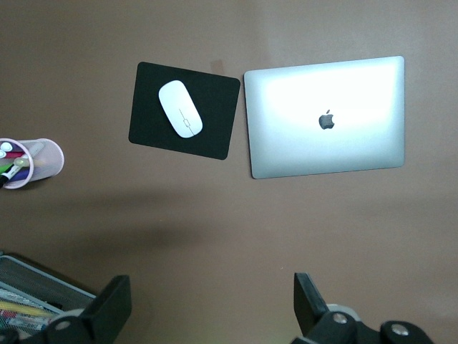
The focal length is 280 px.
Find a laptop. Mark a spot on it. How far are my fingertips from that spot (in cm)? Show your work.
Where the fingertips would meet: pixel (213, 280), depth ≈ 16.4 cm
Laptop: pixel (325, 117), depth ≈ 53.7 cm
Forward = object depth − fingertip depth = 53.7 − 16.4 = 37.3 cm
Right of the fingertips ≈ 19.3 cm
Down from the fingertips ≈ -17.3 cm
Total distance = √(forward² + right² + down²) = √(37.3² + 19.3² + (-17.3)²) = 45.4 cm
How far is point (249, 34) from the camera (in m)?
0.525
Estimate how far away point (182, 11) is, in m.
0.523
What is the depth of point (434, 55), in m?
0.517
